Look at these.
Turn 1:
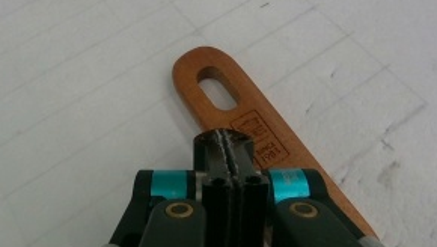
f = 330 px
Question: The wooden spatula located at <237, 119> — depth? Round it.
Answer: 5 inches

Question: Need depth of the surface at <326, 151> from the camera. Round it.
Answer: 5 inches

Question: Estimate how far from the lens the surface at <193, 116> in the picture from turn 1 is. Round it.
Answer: 5 inches

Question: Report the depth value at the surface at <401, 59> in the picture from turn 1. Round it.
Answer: 5 inches

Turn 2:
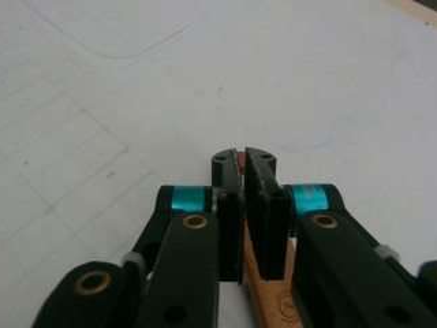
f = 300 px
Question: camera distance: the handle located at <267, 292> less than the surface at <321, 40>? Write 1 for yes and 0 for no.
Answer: 1

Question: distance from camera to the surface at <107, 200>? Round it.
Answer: 6 inches

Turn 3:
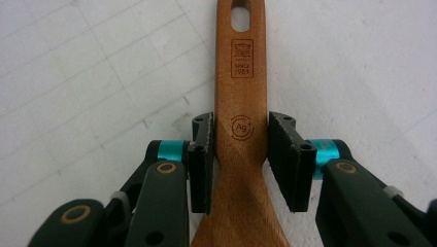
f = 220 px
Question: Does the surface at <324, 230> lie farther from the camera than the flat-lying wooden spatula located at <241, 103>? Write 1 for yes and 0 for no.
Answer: 0

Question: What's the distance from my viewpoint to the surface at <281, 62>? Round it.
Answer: 5 inches

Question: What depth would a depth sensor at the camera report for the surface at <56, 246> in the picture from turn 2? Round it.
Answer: 5 inches

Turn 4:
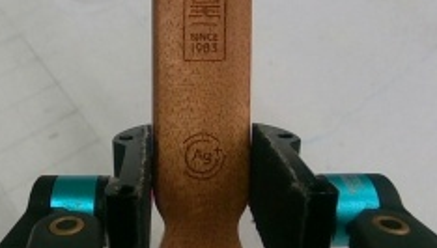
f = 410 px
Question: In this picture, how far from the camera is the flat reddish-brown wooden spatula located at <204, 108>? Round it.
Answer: 4 inches

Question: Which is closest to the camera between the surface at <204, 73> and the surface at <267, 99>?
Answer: The surface at <204, 73>

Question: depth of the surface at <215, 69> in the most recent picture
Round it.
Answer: 4 inches

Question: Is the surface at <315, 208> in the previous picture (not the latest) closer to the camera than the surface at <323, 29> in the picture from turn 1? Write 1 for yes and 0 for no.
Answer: 1

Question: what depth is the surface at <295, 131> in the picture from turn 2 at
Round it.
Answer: 7 inches

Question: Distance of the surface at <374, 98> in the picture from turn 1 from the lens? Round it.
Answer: 5 inches

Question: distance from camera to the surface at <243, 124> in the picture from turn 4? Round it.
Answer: 4 inches

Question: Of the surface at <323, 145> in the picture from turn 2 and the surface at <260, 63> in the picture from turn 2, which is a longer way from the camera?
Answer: The surface at <260, 63> in the picture from turn 2

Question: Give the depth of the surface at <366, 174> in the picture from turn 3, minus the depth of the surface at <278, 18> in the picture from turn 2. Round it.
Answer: -7 inches

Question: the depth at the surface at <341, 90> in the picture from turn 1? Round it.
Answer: 5 inches

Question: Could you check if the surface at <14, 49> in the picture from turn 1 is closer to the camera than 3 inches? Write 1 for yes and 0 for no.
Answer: 0

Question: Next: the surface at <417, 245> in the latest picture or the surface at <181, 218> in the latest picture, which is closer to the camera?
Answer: The surface at <417, 245> in the latest picture

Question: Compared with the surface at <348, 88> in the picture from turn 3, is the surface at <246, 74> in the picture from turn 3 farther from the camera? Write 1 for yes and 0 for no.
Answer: 0

